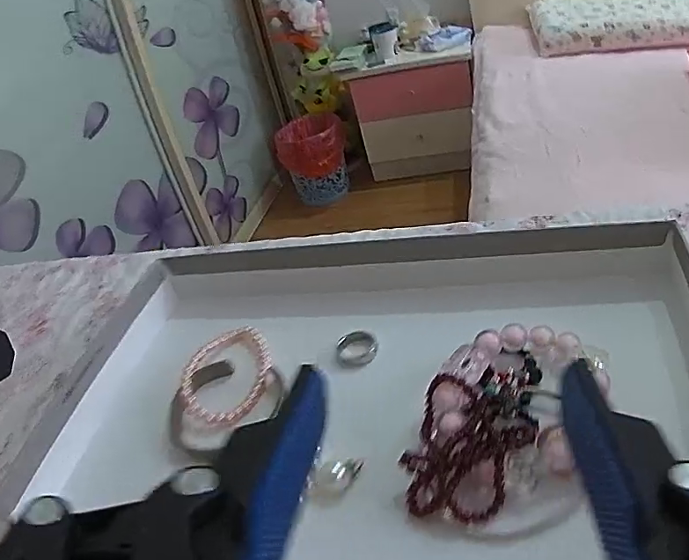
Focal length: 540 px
(1) For my depth test, please say which of the point at column 453, row 102 and the point at column 509, row 168 is the farther object.
Solution: the point at column 453, row 102
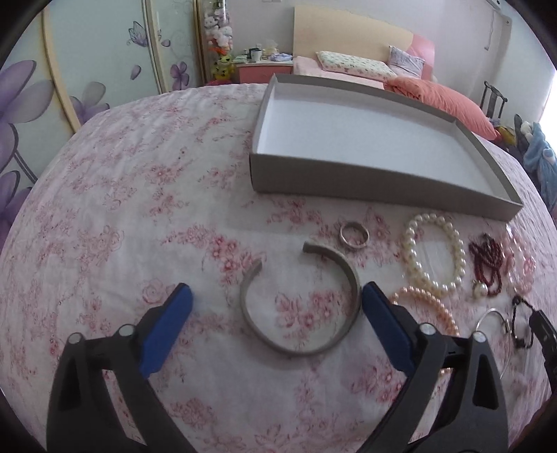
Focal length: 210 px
(2) For my depth test, please say which of the point at column 268, row 157 and the point at column 291, row 57 is the farther object.
Solution: the point at column 291, row 57
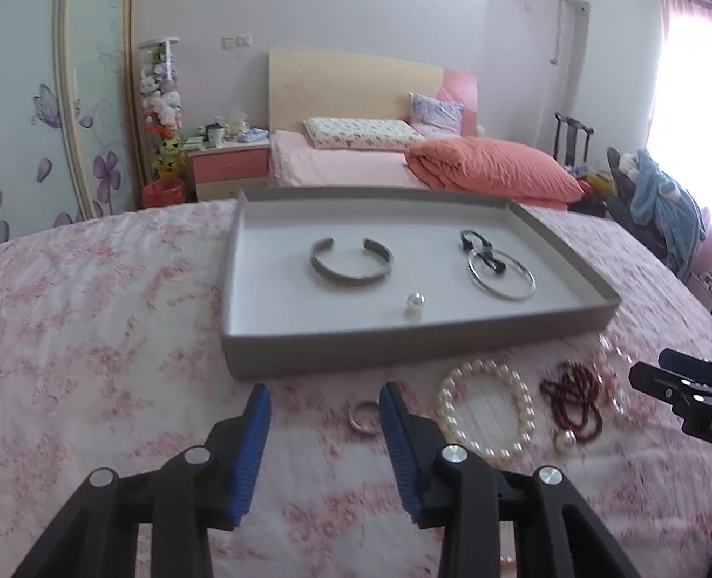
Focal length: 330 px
(3) For my depth test, please say which of the point at column 134, row 105 and the point at column 63, row 400 is the farther object.
Solution: the point at column 134, row 105
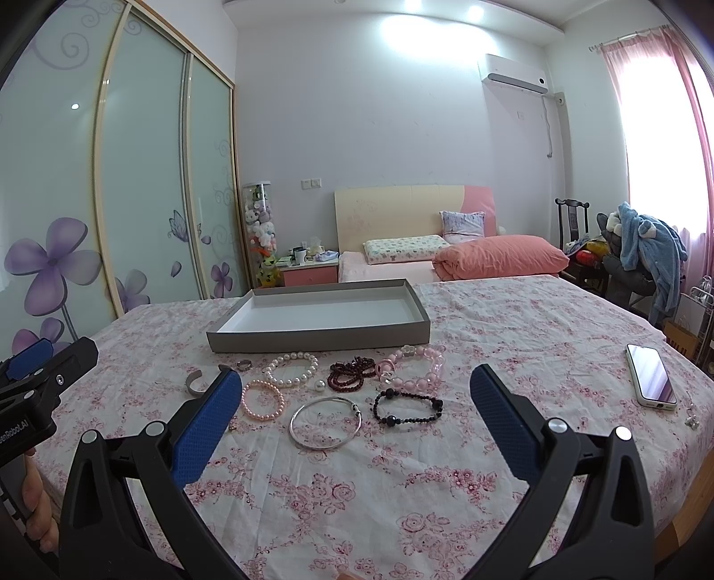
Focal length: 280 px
(4) For my depth test, please say which of the point at column 397, row 313 and the point at column 505, row 190 is the farther object.
Solution: the point at column 505, row 190
